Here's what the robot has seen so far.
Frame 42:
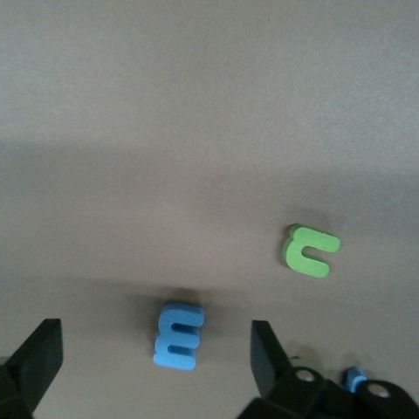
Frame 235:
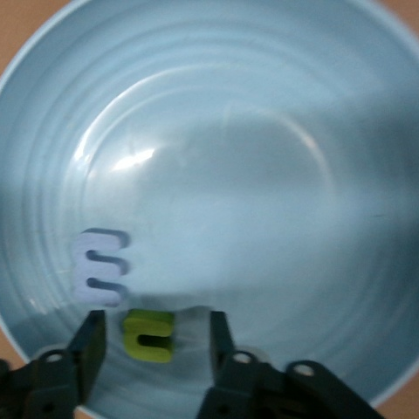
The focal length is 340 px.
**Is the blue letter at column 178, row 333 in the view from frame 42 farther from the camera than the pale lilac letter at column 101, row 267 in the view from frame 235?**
yes

